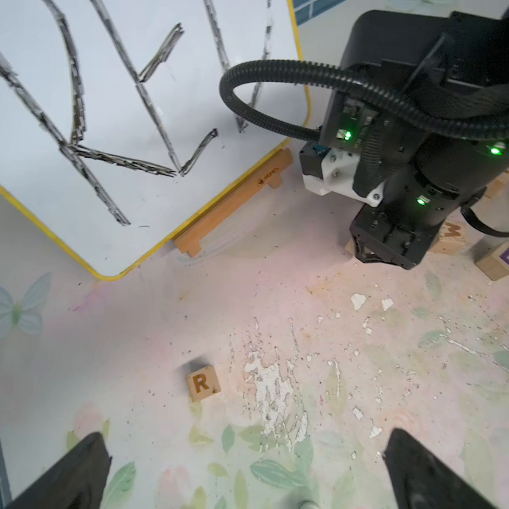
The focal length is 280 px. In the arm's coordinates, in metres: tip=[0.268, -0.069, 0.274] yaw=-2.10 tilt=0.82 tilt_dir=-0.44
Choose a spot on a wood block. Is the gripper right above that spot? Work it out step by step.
Wood block: at (505, 258)
Spot straight below the gripper: (267, 397)
Error right in the picture ≈ 0.285 m
Error up in the picture ≈ 0.144 m
Picture right, in the arm's axes = (cos(yaw), sin(yaw)) = (cos(-2.10), sin(-2.10)) = (-0.505, -0.863)
Picture up, in the arm's axes = (-sin(yaw), cos(yaw)) = (0.863, -0.505)
Move = error right × picture right + error up × picture up = 0.285 × (-0.505, -0.863) + 0.144 × (0.863, -0.505) = (-0.020, -0.319) m
Target = tip + move = (0.268, -0.069) + (-0.020, -0.319) = (0.248, -0.388) m
Length of the move = √((-0.020)² + (-0.319)²) = 0.320 m
Lined up (within 0.02 m)? 0.320 ≥ 0.02, so no
